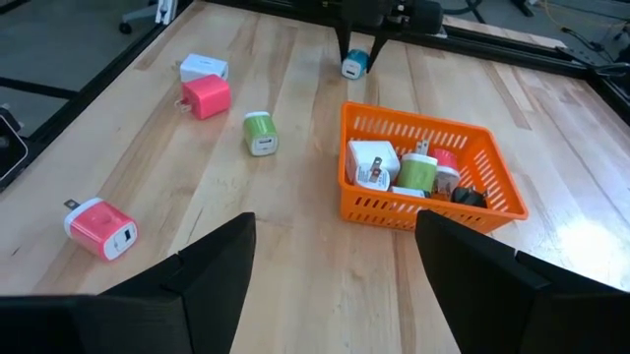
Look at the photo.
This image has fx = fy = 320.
* **the orange basket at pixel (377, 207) L/R of the fingertips:** right
* **the orange basket distance from viewpoint:** 26.2 cm
